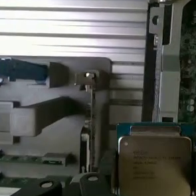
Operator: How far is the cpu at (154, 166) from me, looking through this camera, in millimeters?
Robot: 140 millimeters.
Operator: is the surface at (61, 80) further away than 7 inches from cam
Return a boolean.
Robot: True
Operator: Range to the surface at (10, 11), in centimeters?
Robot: 42.1 centimeters.
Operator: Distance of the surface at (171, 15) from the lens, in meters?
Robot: 0.230 meters.
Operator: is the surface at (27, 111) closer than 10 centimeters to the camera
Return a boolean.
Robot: False
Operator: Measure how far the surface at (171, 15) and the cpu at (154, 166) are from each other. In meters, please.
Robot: 0.148 meters.
